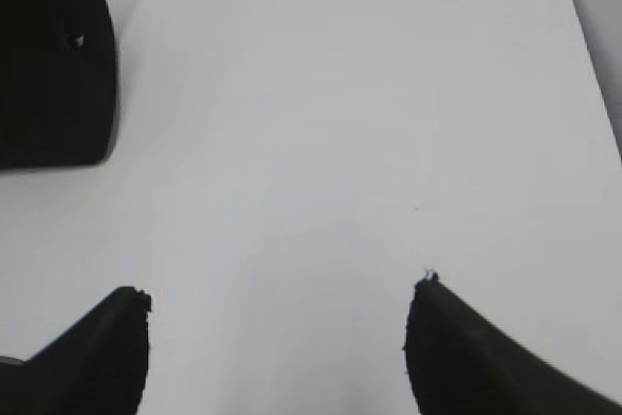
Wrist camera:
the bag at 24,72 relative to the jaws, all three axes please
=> 15.5 cm to the left / 2.1 cm up / 23.9 cm forward
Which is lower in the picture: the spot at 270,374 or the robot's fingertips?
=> the spot at 270,374
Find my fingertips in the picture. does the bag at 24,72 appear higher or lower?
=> higher
